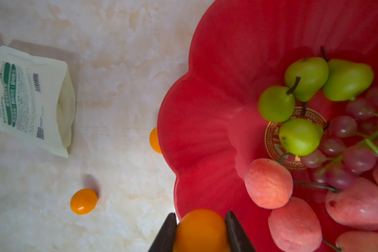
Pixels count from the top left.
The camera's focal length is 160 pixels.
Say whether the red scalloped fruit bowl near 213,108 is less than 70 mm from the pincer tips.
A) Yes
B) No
B) No
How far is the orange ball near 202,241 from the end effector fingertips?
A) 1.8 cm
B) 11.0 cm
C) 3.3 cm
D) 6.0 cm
A) 1.8 cm
